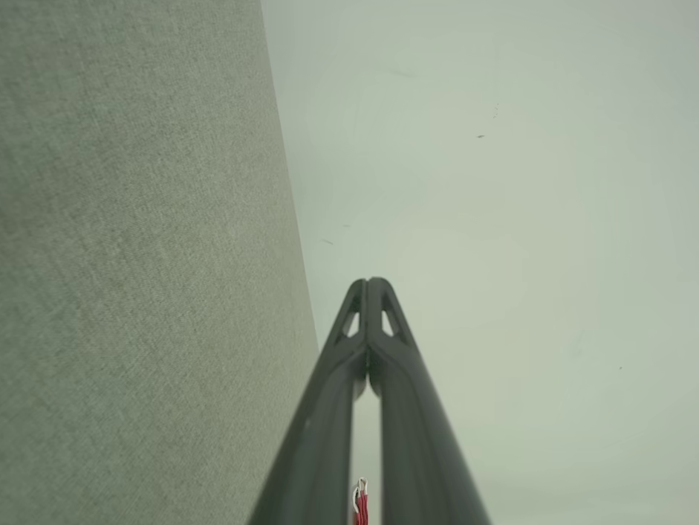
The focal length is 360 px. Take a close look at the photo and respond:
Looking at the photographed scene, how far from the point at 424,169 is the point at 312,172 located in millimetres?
169

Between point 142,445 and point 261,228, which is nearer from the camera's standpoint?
point 142,445

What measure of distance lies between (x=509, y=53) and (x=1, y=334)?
0.54 meters

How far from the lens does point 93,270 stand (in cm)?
16.0

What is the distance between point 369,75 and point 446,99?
108 millimetres

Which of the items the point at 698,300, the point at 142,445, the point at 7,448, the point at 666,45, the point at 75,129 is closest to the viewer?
the point at 7,448

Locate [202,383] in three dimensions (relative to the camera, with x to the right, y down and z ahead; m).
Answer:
(-0.100, 0.082, 0.243)

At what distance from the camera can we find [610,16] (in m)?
0.40

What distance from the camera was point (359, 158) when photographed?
53.5cm

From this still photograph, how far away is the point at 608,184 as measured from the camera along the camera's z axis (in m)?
0.47

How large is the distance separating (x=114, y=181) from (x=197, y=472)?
19.1cm

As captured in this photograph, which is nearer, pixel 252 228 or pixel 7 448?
pixel 7 448

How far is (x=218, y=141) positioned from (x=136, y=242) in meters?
0.12

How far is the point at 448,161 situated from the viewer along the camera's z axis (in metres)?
0.51

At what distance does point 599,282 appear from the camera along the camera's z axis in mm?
531

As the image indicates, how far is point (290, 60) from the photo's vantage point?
0.49 meters

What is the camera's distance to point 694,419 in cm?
59.7

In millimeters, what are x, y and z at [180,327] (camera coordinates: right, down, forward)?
(-103, 40, 221)

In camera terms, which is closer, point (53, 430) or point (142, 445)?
point (53, 430)

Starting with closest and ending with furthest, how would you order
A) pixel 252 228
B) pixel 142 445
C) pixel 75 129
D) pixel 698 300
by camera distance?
pixel 75 129, pixel 142 445, pixel 252 228, pixel 698 300

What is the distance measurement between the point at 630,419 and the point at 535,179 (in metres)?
0.51

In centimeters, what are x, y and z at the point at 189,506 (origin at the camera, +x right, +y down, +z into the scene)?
(-10.4, 15.9, 22.6)

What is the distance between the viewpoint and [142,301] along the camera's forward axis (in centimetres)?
19.0
